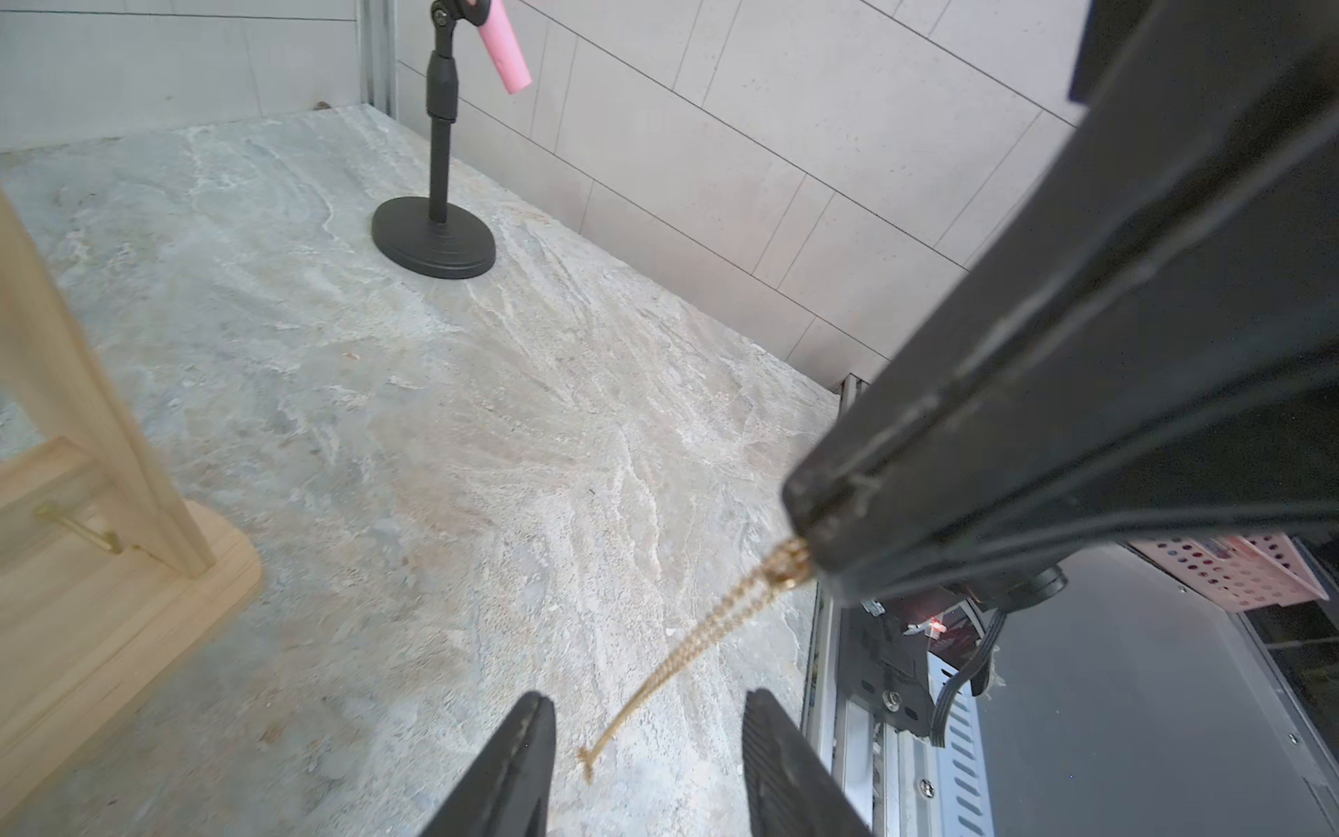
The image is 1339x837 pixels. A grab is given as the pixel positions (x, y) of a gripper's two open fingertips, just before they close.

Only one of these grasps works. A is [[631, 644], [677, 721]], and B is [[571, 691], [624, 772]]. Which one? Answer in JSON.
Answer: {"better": "A", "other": "slips"}

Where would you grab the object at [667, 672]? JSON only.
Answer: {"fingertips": [[649, 651], [682, 700]]}

